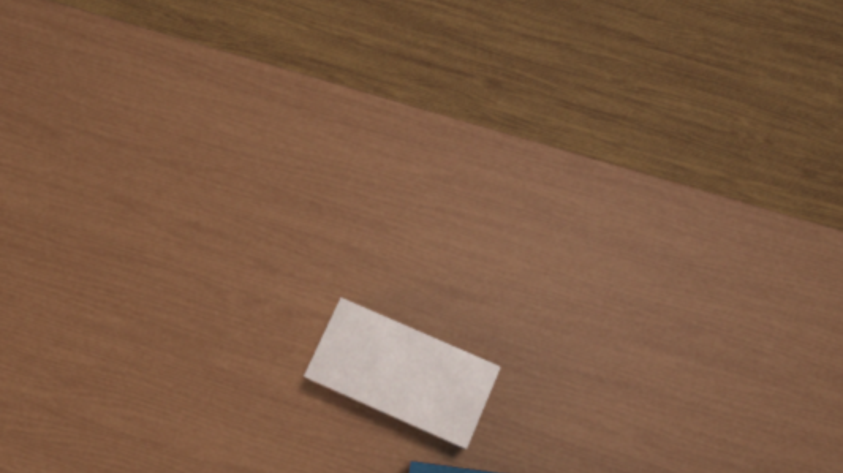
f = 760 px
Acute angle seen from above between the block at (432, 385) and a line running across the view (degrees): 24
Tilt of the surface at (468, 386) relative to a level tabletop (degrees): 0
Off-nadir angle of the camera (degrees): 16
